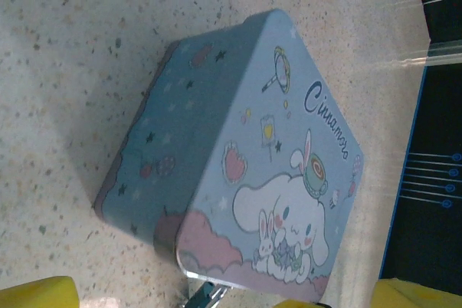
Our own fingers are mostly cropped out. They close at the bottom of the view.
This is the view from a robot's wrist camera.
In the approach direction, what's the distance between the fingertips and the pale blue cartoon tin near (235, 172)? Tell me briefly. Close to 53 millimetres.
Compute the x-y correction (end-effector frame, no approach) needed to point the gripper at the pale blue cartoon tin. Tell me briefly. Just 5 millimetres to the right and 17 millimetres up.
